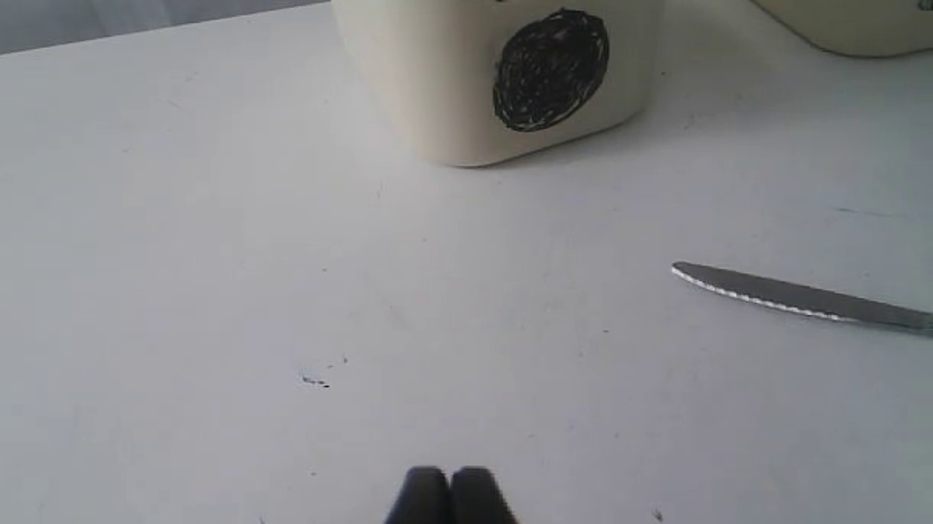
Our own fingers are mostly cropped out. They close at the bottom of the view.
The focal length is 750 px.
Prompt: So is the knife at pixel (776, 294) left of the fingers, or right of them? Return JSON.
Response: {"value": "right"}

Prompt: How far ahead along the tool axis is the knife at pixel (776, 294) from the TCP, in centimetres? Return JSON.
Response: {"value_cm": 20.5}

